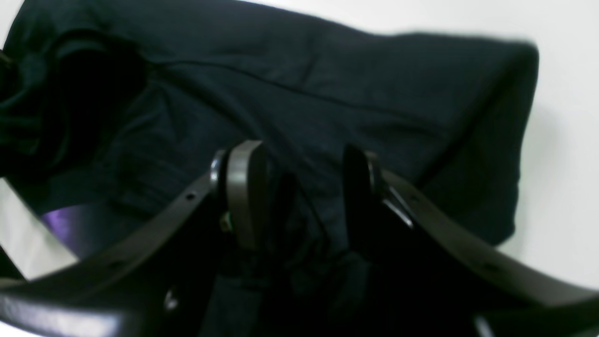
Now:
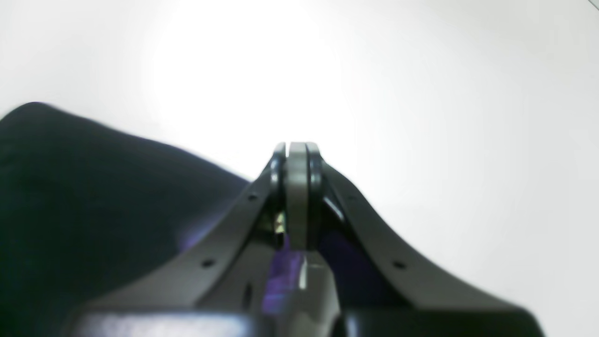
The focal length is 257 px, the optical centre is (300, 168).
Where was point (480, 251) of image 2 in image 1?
out of view
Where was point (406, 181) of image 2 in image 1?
out of view
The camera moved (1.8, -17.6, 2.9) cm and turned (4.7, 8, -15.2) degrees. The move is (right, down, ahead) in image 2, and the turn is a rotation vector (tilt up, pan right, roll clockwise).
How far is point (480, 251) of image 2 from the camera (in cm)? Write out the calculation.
Match in image 1: out of view, so can't triangulate
Depth by eye ~ 19.3 cm
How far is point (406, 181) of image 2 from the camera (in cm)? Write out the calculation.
Match in image 1: out of view, so can't triangulate
Depth by eye ~ 21.1 cm
